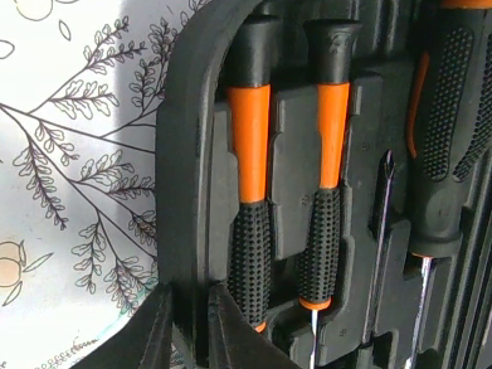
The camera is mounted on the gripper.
> If a hand at the photo's centre retreats from the black tool case at pixel (472,341), does it go left or right?
Left.
> Would taping a card over the right half of the image leave the black tool case at pixel (472,341) mostly uncovered?
No.
